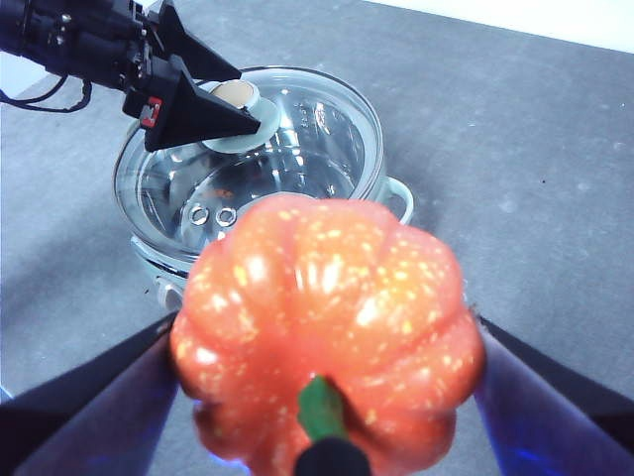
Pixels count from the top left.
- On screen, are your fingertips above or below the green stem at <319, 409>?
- above
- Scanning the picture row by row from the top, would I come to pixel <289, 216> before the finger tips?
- yep
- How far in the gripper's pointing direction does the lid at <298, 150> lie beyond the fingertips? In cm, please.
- approx. 38.4 cm
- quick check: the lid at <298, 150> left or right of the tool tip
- left
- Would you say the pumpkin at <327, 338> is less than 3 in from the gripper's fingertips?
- yep
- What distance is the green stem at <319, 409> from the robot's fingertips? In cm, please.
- approx. 4.6 cm
